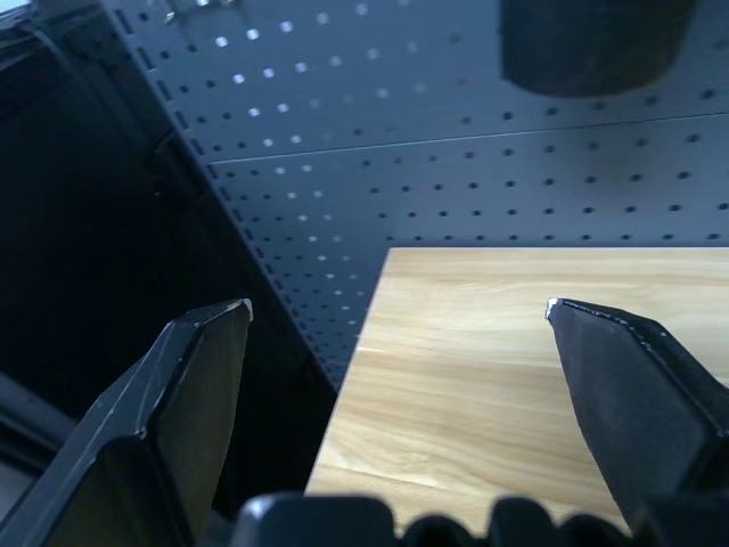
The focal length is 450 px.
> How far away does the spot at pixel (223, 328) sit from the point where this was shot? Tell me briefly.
Somewhere near 3.4 inches.
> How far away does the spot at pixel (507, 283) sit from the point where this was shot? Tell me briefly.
Somewhere near 13.1 inches.
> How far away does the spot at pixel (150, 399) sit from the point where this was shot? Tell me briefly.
Somewhere near 2.5 inches.
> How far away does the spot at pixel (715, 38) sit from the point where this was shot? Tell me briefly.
Somewhere near 8.2 inches.
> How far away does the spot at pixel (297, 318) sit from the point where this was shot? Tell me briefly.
Somewhere near 22.6 inches.
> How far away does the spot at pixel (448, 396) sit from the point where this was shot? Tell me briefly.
Somewhere near 11.3 inches.
